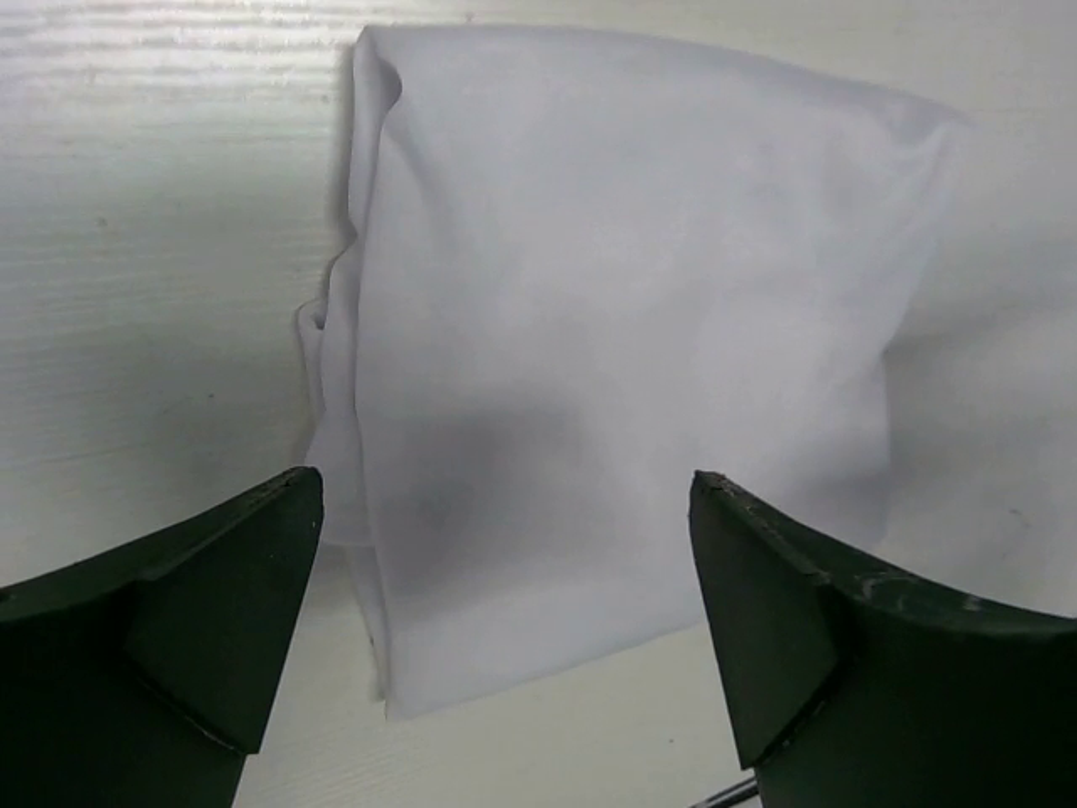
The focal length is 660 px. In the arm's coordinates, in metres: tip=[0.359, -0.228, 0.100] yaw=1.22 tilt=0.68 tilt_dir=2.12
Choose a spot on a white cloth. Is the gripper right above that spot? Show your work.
White cloth: pixel (636, 260)
Spot straight below the gripper: (397, 379)
Offset right in the image ≈ 0.090 m
Offset up in the image ≈ 0.033 m
Image right, in the arm's axes = (cos(yaw), sin(yaw)) = (cos(1.22), sin(1.22)) = (0.344, 0.939)
Image up, in the arm's axes = (-sin(yaw), cos(yaw)) = (-0.939, 0.344)
Move = offset right × image right + offset up × image up = 0.090 × (0.344, 0.939) + 0.033 × (-0.939, 0.344) = (0.000, 0.096) m
Goal = tip + move = (0.359, -0.228) + (0.000, 0.096) = (0.359, -0.132) m
Distance to move = √(0.000² + 0.096²) = 0.096 m
Lined up (within 0.02 m)? 0.096 ≥ 0.02, so no
